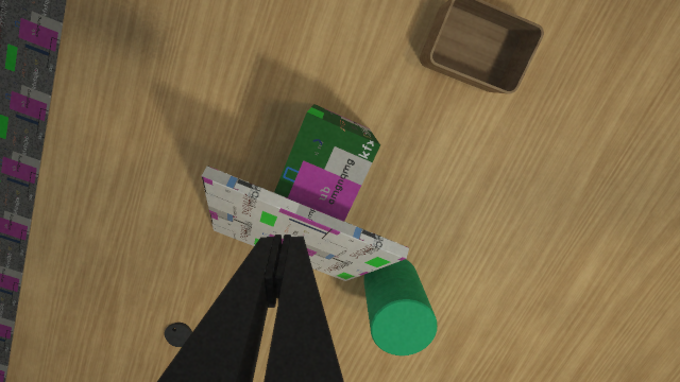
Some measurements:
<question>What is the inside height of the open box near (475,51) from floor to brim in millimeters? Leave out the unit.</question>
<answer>29</answer>
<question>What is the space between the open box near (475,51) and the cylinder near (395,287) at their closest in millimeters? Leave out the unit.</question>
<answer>150</answer>
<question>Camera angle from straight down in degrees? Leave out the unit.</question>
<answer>17</answer>
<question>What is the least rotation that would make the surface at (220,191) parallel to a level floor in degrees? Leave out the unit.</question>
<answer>50</answer>
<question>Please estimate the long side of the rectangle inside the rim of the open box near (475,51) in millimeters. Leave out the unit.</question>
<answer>61</answer>
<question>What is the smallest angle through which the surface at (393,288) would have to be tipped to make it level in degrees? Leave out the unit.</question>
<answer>90</answer>
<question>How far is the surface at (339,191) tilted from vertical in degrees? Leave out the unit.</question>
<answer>90</answer>
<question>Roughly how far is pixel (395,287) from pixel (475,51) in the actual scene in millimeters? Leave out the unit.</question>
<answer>182</answer>
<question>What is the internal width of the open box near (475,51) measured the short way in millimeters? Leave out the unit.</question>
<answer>42</answer>
